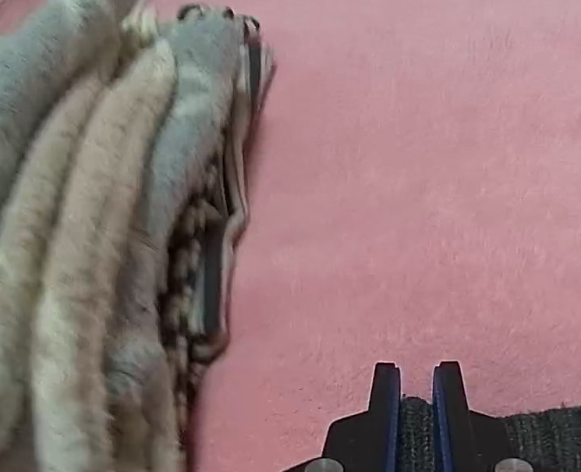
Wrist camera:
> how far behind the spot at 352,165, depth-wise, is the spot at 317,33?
8.4 cm
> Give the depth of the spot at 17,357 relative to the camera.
10.4 cm
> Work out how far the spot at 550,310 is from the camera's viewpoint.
11.5 cm
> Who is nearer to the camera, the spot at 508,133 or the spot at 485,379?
the spot at 485,379
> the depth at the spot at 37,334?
11.1 cm
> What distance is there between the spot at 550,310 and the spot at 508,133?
7.4 cm
